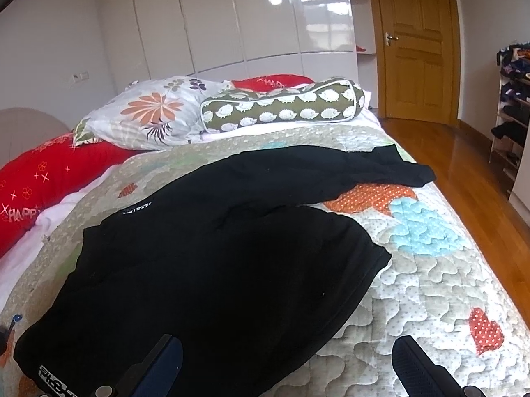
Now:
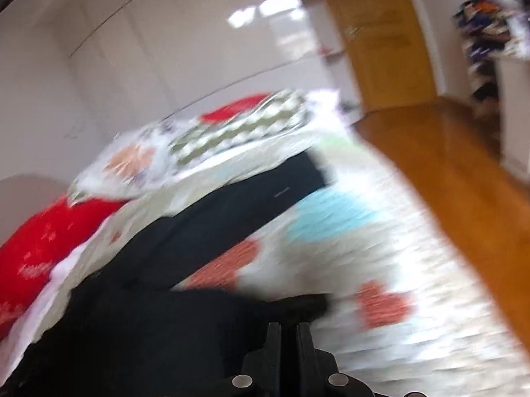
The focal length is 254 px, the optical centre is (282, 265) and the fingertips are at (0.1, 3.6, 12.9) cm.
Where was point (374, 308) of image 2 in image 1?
[481, 334]
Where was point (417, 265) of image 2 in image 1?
[496, 296]
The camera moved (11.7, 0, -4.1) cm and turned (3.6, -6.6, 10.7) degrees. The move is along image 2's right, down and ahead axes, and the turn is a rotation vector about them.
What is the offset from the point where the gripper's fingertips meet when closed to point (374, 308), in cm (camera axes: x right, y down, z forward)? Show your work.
Same point in image 1: (481, 334)
Lens distortion: too large to triangulate
Depth by eye ≈ 16.7 cm
Right of the camera ≈ 6.4 cm
Down from the camera ≈ 3.0 cm
From the fingertips = (right, down, depth) - fingertips = (6.4, 3.0, 16.7) - (0.1, 3.6, 12.9) = (6.3, -0.6, 3.8) cm
Is that point where the fingertips would close? no
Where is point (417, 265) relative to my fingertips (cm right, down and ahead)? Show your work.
Same point in image 1: (496, 296)
Lens distortion: too large to triangulate
Depth by eye ≈ 19.3 cm
Right of the camera ≈ 11.4 cm
Down from the camera ≈ -0.1 cm
From the fingertips = (right, down, depth) - fingertips = (11.4, -0.1, 19.3) - (0.1, 3.6, 12.9) = (11.3, -3.7, 6.4) cm
Is that point where the fingertips would close? no
